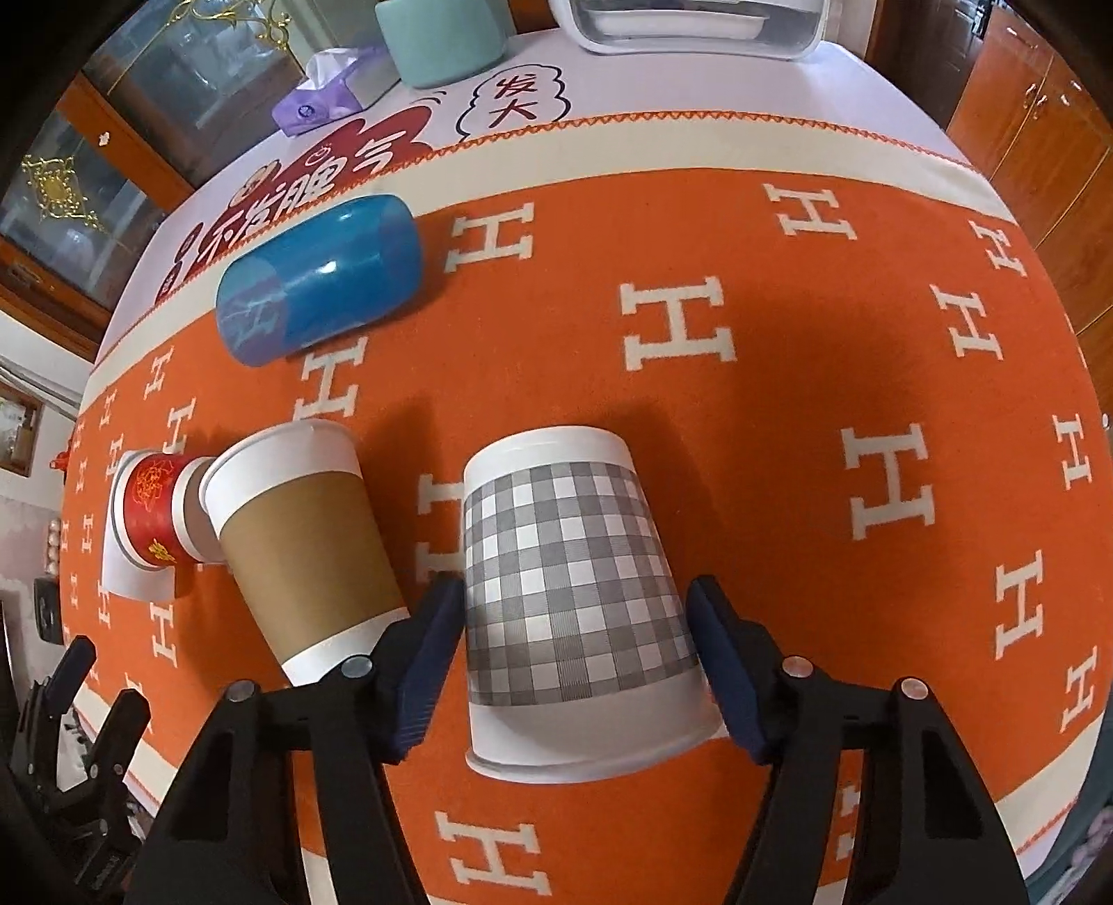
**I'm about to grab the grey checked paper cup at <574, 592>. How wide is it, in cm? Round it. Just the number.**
5

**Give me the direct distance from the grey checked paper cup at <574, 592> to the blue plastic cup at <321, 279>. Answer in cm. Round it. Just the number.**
17

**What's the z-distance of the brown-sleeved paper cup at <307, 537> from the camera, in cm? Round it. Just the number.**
12

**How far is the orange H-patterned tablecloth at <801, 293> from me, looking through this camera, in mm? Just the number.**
163

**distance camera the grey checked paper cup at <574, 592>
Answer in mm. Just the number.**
93

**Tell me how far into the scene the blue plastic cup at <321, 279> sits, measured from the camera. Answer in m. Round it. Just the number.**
0.15

